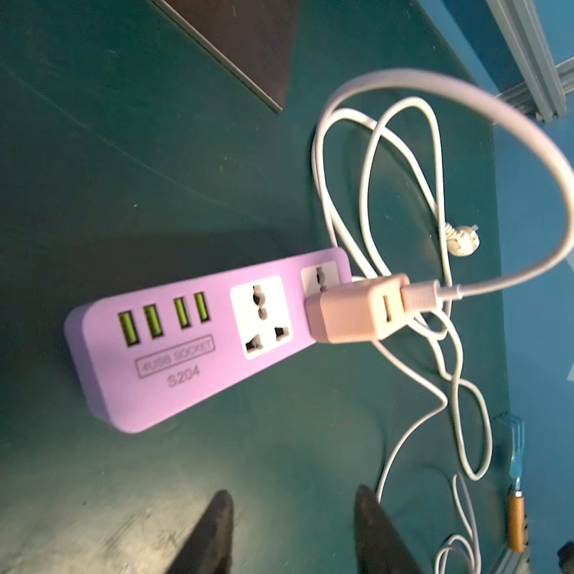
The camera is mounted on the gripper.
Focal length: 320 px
Operator: Would the gripper still be short of the power strip located at <197, 343> after advancing 3 cm in the direction it points?
Robot: yes
Operator: To aim the TCP right at the power strip located at <197, 343>, is that up or down in the image?
Robot: That's a move up.
Operator: You're trying to reach the power strip located at <197, 343>. Move left or right?
Robot: Left, as far as I can tell.
